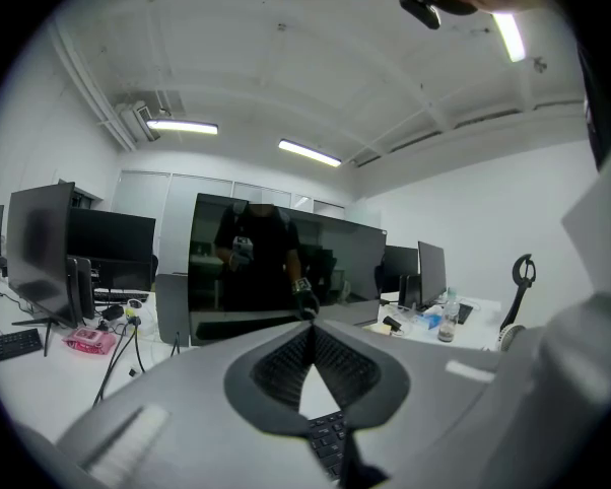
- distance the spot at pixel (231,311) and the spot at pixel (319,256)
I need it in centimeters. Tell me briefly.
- About 26.2 cm, straight-line.
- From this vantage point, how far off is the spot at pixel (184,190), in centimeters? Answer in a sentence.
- It's about 219.6 cm away.
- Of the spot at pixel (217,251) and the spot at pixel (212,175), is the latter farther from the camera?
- Yes.
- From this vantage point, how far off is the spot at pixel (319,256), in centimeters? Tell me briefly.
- Around 41.4 cm.
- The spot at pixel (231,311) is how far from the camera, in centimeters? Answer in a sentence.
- I'd say 31.8 cm.
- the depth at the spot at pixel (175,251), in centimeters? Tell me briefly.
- Approximately 214.2 cm.
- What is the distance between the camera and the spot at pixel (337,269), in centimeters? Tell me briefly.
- Depth: 44.0 cm.
